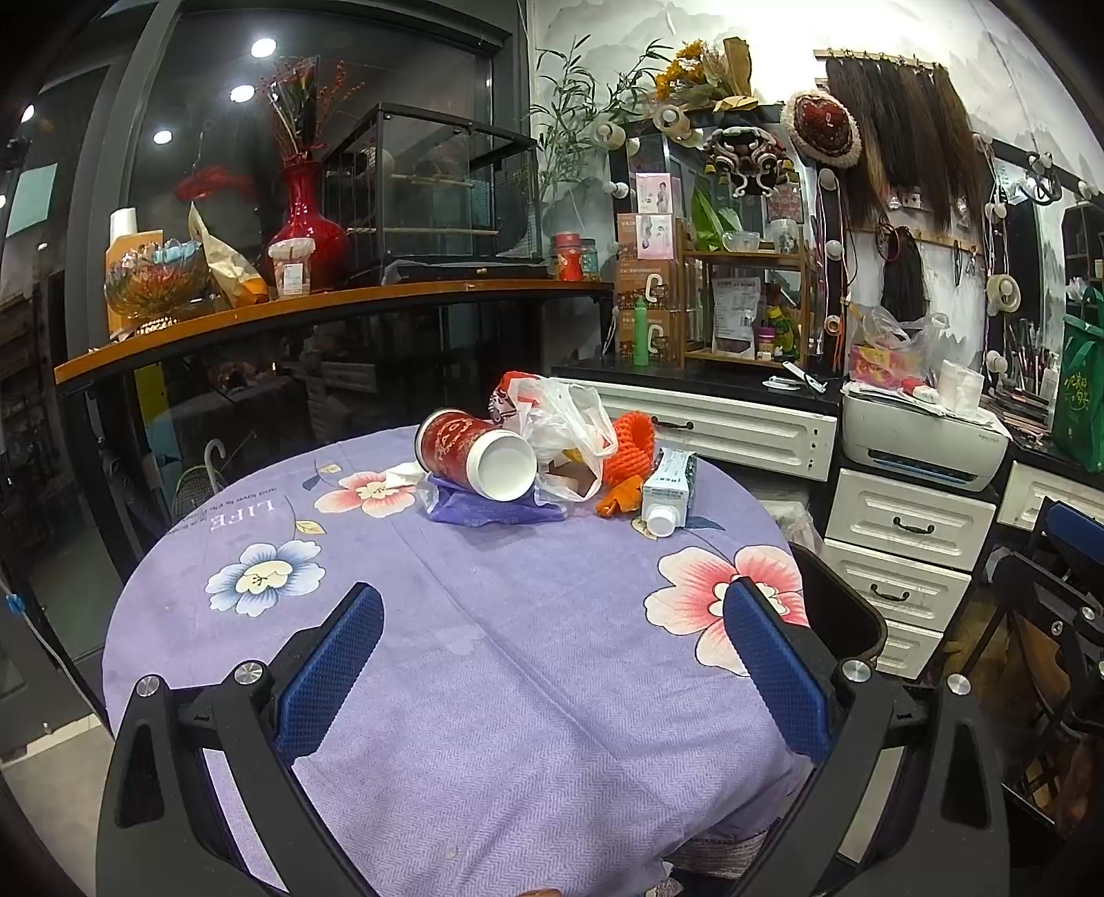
<question>To tow the printer at pixel (x=891, y=431) toward the nearer side edge of the picture, do you pull it left?
Options: yes | no</question>
<answer>no</answer>
<question>Does the printer at pixel (x=891, y=431) fail to be nearer the lens than the red paper cup at pixel (x=457, y=446)?
Options: yes | no</question>
<answer>yes</answer>
<question>Suppose the image is cut in two down the middle and only the right piece is saved. Is the printer at pixel (x=891, y=431) in the saved piece?
Options: no | yes</question>
<answer>yes</answer>
